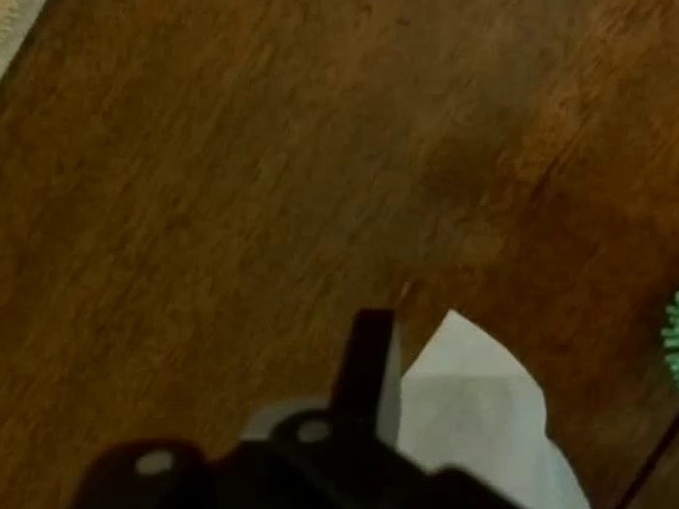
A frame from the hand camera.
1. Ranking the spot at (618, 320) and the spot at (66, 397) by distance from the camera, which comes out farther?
spot at (66, 397)
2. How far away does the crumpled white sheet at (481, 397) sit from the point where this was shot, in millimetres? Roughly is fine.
216
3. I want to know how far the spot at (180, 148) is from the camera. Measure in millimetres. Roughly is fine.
229
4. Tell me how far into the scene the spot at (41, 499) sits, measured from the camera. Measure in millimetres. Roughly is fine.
245
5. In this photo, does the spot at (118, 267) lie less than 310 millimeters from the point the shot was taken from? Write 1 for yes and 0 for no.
1
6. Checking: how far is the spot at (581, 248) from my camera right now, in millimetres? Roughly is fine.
209
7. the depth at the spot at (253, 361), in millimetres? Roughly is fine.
230
